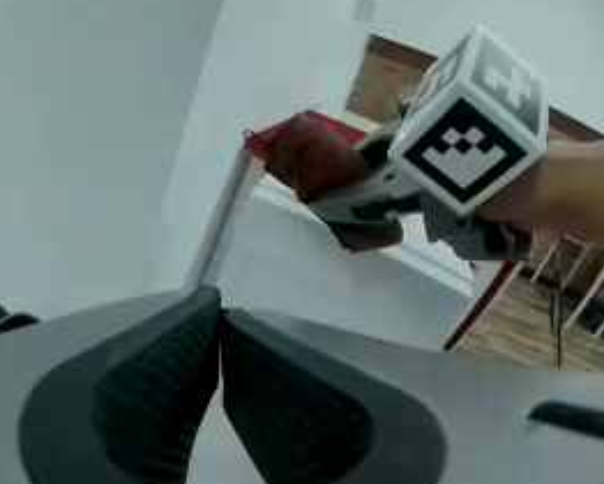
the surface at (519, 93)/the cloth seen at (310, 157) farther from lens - the cloth seen at (310, 157)
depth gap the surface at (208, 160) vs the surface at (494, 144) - 0.50 m
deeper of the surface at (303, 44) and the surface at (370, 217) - the surface at (303, 44)
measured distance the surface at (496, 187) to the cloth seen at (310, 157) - 0.15 m
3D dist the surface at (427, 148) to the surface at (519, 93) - 0.06 m
